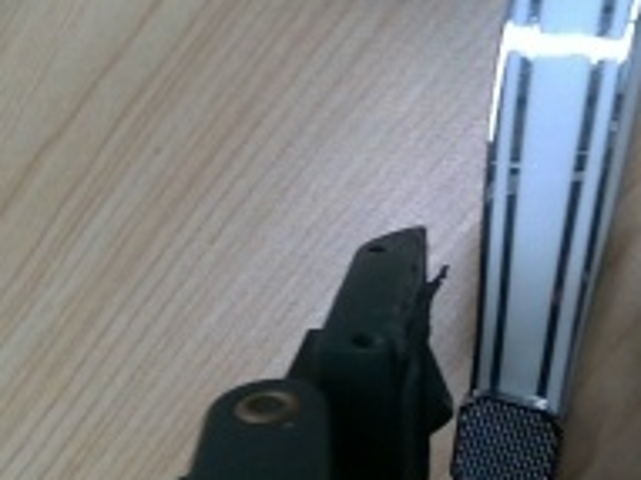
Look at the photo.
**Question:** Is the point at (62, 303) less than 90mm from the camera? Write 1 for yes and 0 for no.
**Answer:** 0

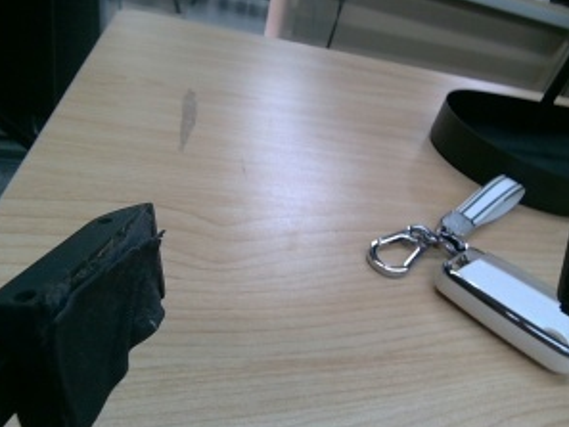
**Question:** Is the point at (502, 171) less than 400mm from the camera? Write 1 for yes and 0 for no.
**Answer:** 1

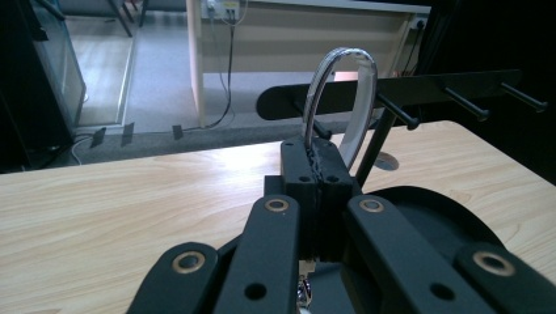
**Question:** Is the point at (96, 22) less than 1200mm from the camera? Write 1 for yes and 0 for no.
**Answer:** 0

